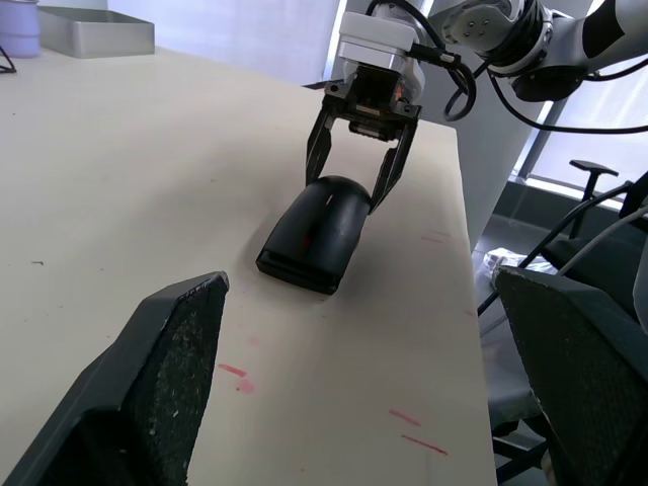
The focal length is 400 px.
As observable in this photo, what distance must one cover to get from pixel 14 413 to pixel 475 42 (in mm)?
418

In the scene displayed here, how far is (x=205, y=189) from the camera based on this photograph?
0.336 metres

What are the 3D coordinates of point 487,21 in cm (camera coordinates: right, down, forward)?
(14.2, -19.3, 34.4)

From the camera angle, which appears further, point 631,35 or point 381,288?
point 631,35

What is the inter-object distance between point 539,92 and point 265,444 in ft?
1.383

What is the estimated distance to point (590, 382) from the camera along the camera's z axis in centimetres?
6.7

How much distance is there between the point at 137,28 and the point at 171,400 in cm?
80.2

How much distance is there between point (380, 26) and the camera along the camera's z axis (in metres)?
0.258

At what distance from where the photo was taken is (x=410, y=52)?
10.69 inches

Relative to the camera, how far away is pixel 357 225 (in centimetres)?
29.5

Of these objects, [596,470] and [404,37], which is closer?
[596,470]

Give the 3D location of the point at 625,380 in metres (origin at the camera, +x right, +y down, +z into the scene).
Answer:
(0.046, 0.021, 0.061)

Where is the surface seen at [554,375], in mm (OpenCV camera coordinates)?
(45, 26, 77)

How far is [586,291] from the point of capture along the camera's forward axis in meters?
0.075

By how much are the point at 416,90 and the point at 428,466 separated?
0.908ft

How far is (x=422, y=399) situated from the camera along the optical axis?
0.661 ft

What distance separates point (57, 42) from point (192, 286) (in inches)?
28.84

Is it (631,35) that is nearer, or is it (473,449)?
(473,449)

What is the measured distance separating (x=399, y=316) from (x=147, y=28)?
0.729 meters

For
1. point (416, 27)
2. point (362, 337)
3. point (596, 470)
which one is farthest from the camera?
point (416, 27)

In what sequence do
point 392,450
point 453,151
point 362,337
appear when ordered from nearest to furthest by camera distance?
1. point 392,450
2. point 362,337
3. point 453,151

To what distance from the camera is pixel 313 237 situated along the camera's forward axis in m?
0.264

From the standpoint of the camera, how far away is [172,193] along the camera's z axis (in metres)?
0.320
